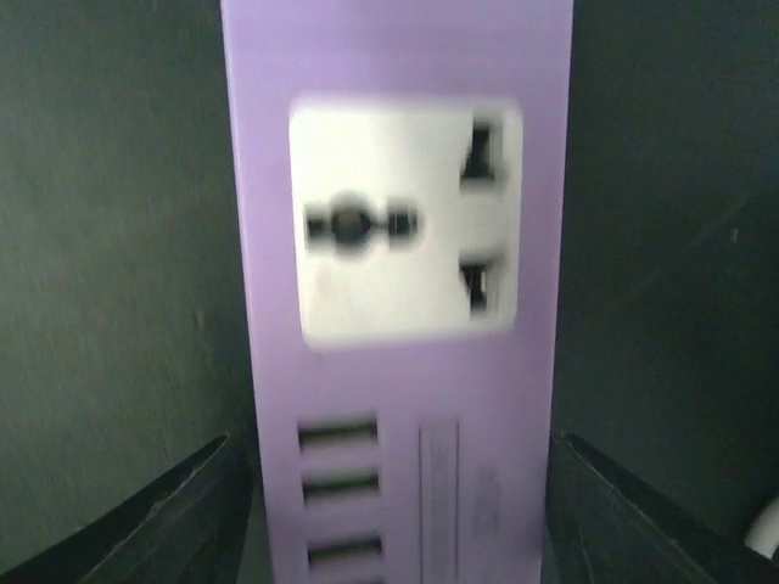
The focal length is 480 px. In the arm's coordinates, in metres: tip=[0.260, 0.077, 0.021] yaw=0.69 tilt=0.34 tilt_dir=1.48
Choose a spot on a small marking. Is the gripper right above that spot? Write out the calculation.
Small marking: pixel (489, 501)
Going straight down, the gripper lands at: (398, 459)
Error right in the image ≈ 0.015 m
Error up in the image ≈ -0.004 m
Image right, in the arm's axes = (cos(yaw), sin(yaw)) = (cos(0.69), sin(0.69)) = (0.771, 0.637)
Image up, in the arm's axes = (-sin(yaw), cos(yaw)) = (-0.637, 0.771)
Move = error right × image right + error up × image up = 0.015 × (0.771, 0.637) + (-0.004) × (-0.637, 0.771) = (0.014, 0.006) m
Target = tip + move = (0.260, 0.077) + (0.014, 0.006) = (0.274, 0.083) m
Length of the move = √(0.014² + 0.006²) = 0.015 m
Lined up (within 0.02 m)? 0.015 < 0.02, so yes
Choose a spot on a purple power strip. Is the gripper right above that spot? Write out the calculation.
Purple power strip: pixel (401, 391)
Going straight down, the gripper lands at: (398, 459)
Error right in the image ≈ -0.003 m
Error up in the image ≈ 0.019 m
Image right, in the arm's axes = (cos(yaw), sin(yaw)) = (cos(0.69), sin(0.69)) = (0.771, 0.637)
Image up, in the arm's axes = (-sin(yaw), cos(yaw)) = (-0.637, 0.771)
Move = error right × image right + error up × image up = -0.003 × (0.771, 0.637) + 0.019 × (-0.637, 0.771) = (-0.014, 0.013) m
Target = tip + move = (0.260, 0.077) + (-0.014, 0.013) = (0.246, 0.090) m
Length of the move = √((-0.014)² + 0.013²) = 0.019 m
Lined up (within 0.02 m)? 0.019 < 0.02, so yes
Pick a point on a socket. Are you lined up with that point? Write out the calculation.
Socket: pixel (407, 225)
Going straight down, the gripper lands at: (398, 459)
Error right in the image ≈ -0.002 m
Error up in the image ≈ 0.047 m
Image right, in the arm's axes = (cos(yaw), sin(yaw)) = (cos(0.69), sin(0.69)) = (0.771, 0.637)
Image up, in the arm's axes = (-sin(yaw), cos(yaw)) = (-0.637, 0.771)
Move = error right × image right + error up × image up = -0.002 × (0.771, 0.637) + 0.047 × (-0.637, 0.771) = (-0.031, 0.035) m
Target = tip + move = (0.260, 0.077) + (-0.031, 0.035) = (0.229, 0.112) m
Length of the move = √((-0.031)² + 0.035²) = 0.047 m
Lined up (within 0.02 m)? 0.047 ≥ 0.02, so no
